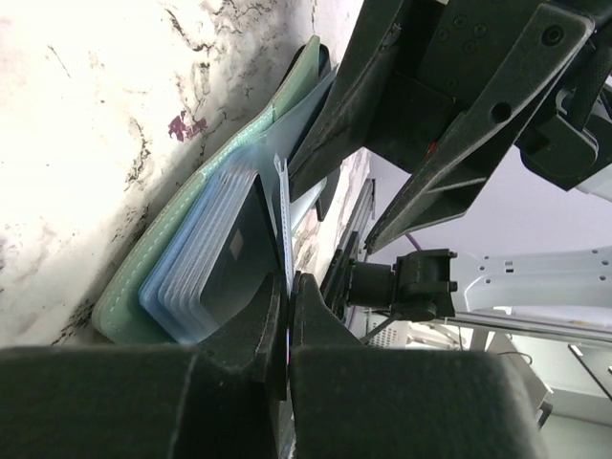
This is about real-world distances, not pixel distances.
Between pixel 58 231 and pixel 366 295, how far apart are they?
1.447 ft

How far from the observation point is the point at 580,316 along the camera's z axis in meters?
0.778

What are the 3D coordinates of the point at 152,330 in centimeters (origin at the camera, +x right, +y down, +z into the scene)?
(-5.0, 3.1, 11.9)

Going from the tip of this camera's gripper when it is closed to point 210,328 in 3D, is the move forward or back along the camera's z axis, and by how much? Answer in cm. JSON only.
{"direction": "back", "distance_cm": 2.5}

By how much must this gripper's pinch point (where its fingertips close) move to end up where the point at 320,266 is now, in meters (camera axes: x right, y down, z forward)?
(0.019, 0.015, 0.245)

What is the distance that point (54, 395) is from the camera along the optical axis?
1.23 inches

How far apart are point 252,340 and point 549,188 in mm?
769

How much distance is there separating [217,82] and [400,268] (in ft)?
1.315

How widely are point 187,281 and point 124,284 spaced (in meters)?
0.017

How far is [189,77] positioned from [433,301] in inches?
15.85

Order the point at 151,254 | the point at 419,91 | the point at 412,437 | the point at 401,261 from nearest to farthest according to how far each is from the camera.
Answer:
the point at 412,437 < the point at 151,254 < the point at 419,91 < the point at 401,261

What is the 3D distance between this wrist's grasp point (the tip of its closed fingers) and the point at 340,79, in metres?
0.102

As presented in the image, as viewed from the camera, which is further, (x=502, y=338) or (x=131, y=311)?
(x=502, y=338)

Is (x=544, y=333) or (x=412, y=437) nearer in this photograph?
(x=412, y=437)

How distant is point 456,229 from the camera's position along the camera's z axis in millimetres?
779

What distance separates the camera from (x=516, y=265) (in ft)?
1.424

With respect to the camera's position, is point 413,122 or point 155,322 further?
point 413,122

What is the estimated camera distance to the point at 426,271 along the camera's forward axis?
47.3cm

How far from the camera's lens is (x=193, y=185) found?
0.130 metres

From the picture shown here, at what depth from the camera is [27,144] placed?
0.082 m

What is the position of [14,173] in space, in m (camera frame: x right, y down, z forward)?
(-0.064, -0.013, 0.080)

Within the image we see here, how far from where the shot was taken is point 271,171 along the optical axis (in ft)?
0.487

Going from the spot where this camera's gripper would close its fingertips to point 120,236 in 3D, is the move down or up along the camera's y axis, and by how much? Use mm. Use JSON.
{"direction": "up", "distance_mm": 18}

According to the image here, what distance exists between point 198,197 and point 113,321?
0.049 m

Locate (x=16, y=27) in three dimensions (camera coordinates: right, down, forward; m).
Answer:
(-0.061, -0.043, 0.078)

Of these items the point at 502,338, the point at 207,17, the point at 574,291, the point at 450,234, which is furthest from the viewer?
the point at 502,338

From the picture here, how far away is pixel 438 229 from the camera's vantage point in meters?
0.788
